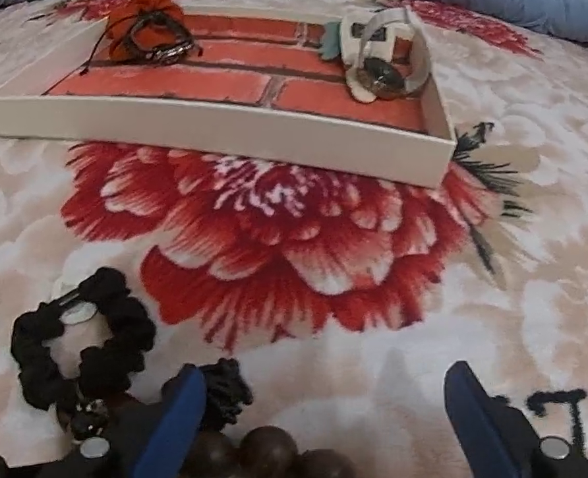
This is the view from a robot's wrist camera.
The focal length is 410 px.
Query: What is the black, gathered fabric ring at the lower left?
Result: A hair scrunchie
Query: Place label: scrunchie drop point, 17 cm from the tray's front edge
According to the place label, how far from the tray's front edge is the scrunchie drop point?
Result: 17 cm
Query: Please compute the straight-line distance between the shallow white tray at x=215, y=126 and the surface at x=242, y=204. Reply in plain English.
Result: My estimate is 5.1 centimeters.
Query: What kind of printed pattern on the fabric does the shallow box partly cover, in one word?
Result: Flower
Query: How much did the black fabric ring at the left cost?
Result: Can't tell from the photo
